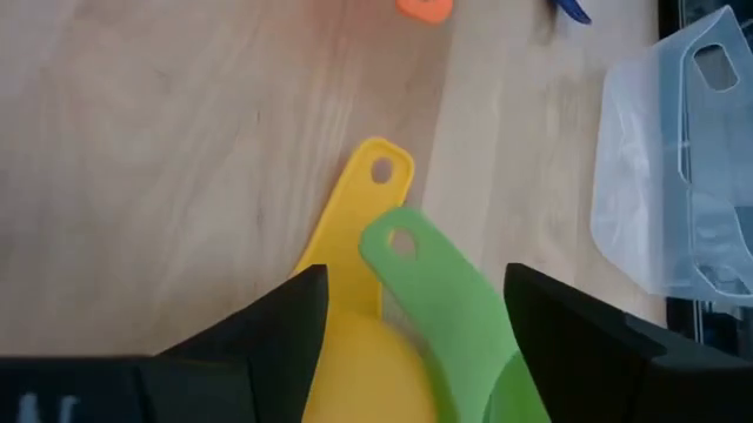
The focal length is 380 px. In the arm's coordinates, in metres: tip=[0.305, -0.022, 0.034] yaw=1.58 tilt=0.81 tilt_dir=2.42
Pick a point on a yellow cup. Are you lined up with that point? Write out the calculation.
Yellow cup: at (353, 235)
Going straight down, the gripper lands at: (348, 283)
Offset right in the image ≈ 0.002 m
Offset up in the image ≈ 0.018 m
Image right, in the arm's axes = (cos(yaw), sin(yaw)) = (cos(1.58), sin(1.58)) = (-0.009, 1.000)
Image up, in the arm's axes = (-sin(yaw), cos(yaw)) = (-1.000, -0.009)
Move = offset right × image right + offset up × image up = 0.002 × (-0.009, 1.000) + 0.018 × (-1.000, -0.009) = (-0.018, 0.002) m
Goal = tip + move = (0.305, -0.022) + (-0.018, 0.002) = (0.287, -0.020) m
Length of the move = √((-0.018)² + 0.002²) = 0.018 m
Lined up (within 0.02 m)? 0.018 < 0.02, so yes
